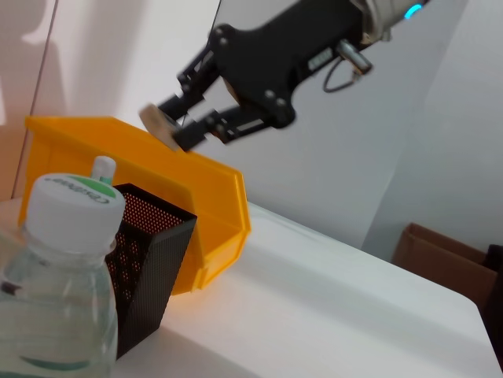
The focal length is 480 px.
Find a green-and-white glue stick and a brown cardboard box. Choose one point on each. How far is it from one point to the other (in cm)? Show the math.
Green-and-white glue stick: pixel (103, 167), depth ≈ 32.6 cm
Brown cardboard box: pixel (441, 264), depth ≈ 248.9 cm
Gap in the image plane ≈ 117.1 cm
Depth gap = 248.9 - 32.6 = 216.3 cm
Total distance = sqrt(gap in the image plane^2 + depth gap^2) = sqrt(117.1^2 + 216.3^2) = 246.0 cm
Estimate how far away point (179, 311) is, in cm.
45.4
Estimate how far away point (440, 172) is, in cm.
270.8
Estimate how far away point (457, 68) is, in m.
2.554
